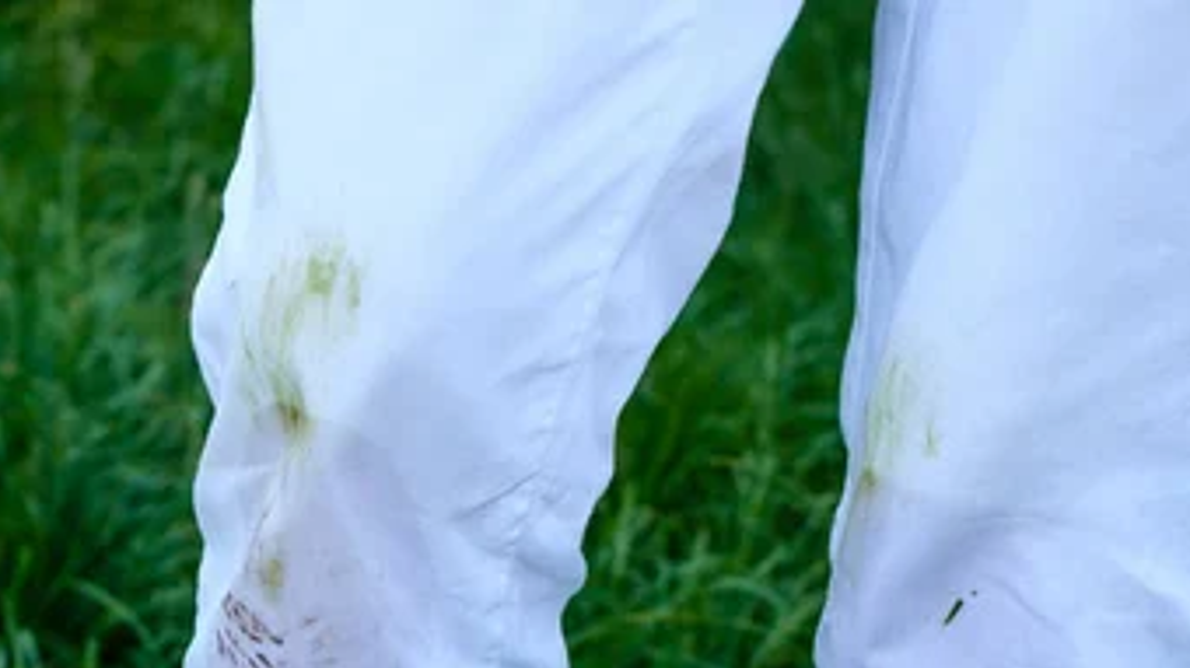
Query: Guess how far the spot at x=551, y=47 is from the lens. Answer in metres. Digits only.
Result: 1.62
Query: Please give distance of the spot at x=551, y=47 from the green grass stain at x=299, y=327. Answer in metres. Digits only.
Result: 0.15
Query: What depth would a depth sensor at the camera report for the green grass stain at x=299, y=327 in metres? Digits only.
Result: 1.66
Query: 2 metres: is the spot at x=603, y=15 farther than that from the camera?
Result: No.
Query: What distance separates the spot at x=379, y=103 from the camera in metres? Digits only.
Result: 1.64
Query: What's the camera depth reading for the spot at x=1146, y=522 in metres? Digits only.
Result: 1.66
